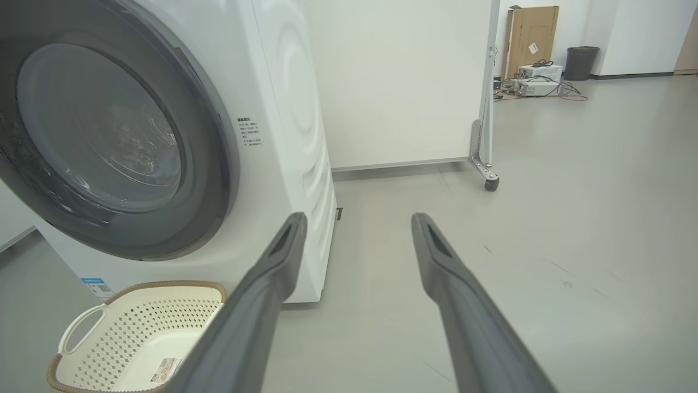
Seen from the camera, which is farther off, the spot at pixel (530, 197) or the spot at pixel (144, 215)?
Options: the spot at pixel (530, 197) | the spot at pixel (144, 215)
the spot at pixel (530, 197)

In terms of distance to the camera, which is greater: the spot at pixel (201, 276) or the spot at pixel (449, 174)?
Options: the spot at pixel (201, 276) | the spot at pixel (449, 174)
the spot at pixel (449, 174)

1000 mm: is the spot at pixel (148, 370) farther than that from the camera?
Options: Yes | No
No

How far away from the viewer does the spot at pixel (90, 35) sit?
Options: 156 mm | 328 mm | 74 mm
328 mm

Is the spot at pixel (362, 247) more distant from the camera than 1000 mm?
Options: Yes | No
No

How far is it from the spot at pixel (90, 35) over to the spot at pixel (362, 247)?
Options: 712 mm | 1223 mm | 2100 mm | 414 mm
712 mm

